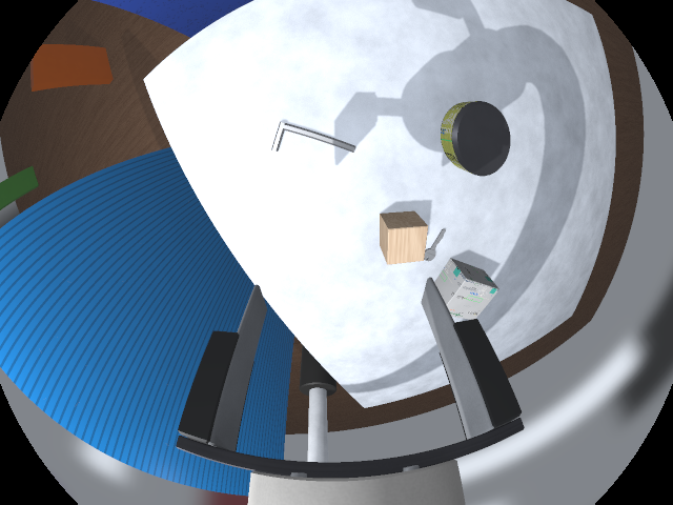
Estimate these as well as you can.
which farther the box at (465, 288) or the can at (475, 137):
the box
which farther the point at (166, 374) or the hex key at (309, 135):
the point at (166, 374)
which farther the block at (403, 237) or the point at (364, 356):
the point at (364, 356)
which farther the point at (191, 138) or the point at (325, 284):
the point at (325, 284)
